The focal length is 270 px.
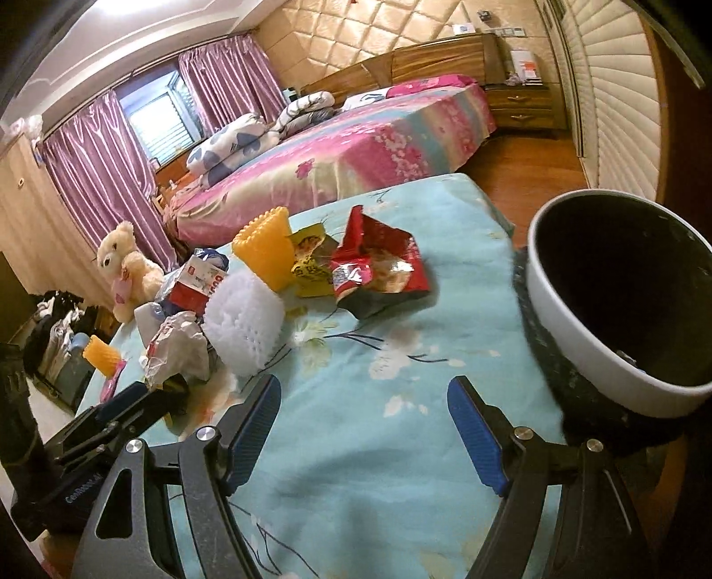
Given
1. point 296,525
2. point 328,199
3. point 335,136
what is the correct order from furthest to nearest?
point 335,136 → point 328,199 → point 296,525

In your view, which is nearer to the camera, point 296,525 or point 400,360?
point 296,525

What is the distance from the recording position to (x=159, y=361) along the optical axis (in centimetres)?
16.9

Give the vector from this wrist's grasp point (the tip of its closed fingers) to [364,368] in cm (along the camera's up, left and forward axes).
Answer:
(-0.1, 0.0, 3.7)

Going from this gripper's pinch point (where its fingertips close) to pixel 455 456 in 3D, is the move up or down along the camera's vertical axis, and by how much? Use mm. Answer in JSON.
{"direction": "down", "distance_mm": 34}

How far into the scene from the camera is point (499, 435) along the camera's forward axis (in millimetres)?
70

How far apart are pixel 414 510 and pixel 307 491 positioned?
0.06 metres

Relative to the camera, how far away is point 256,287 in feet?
0.62

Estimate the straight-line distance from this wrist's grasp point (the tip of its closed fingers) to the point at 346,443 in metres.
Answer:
0.04

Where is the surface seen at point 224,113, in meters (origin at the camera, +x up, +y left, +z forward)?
(1.909, 1.368, 1.961)

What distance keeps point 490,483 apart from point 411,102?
1.40 meters

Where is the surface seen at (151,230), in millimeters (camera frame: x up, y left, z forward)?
(629, 1735, 1700)

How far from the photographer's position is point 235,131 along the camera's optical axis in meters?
1.26

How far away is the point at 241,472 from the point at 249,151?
1.73m

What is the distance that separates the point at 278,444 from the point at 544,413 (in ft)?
0.50

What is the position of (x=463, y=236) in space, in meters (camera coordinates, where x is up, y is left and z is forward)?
(0.058, -0.083, 0.211)

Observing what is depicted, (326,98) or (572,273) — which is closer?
(572,273)

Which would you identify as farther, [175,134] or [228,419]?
[175,134]

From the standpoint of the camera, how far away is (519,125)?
1.37m

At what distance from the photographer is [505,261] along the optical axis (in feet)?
0.58

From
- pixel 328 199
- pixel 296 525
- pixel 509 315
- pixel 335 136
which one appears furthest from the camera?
pixel 335 136

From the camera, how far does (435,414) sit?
130mm

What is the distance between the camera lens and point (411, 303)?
18.7 centimetres

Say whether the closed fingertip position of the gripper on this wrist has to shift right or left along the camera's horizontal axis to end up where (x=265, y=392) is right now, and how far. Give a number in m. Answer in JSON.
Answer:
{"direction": "left", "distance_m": 0.038}

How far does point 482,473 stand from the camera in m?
0.07

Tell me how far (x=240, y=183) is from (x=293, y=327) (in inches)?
37.34

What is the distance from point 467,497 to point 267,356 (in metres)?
0.16
